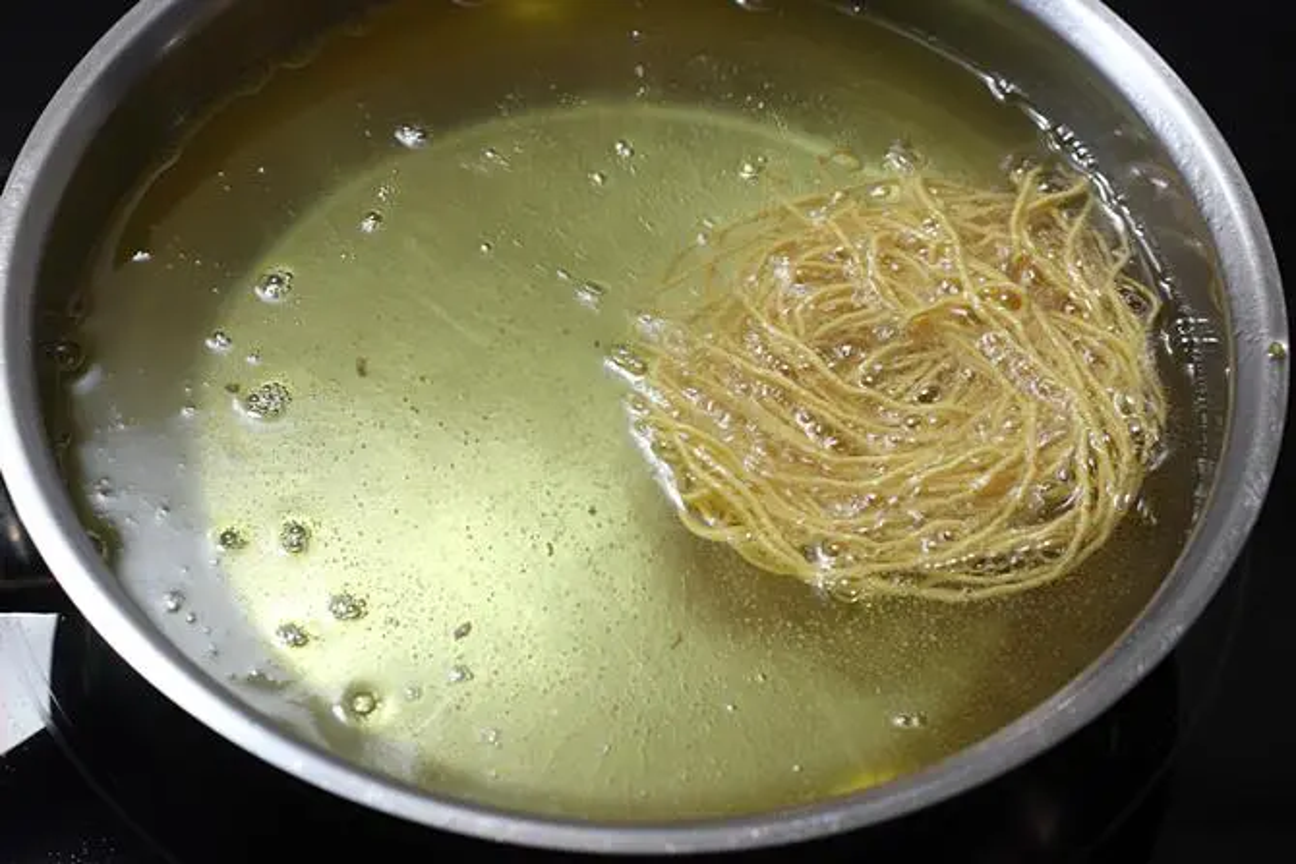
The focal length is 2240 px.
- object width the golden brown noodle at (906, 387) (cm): 11.0
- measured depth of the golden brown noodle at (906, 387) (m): 0.476
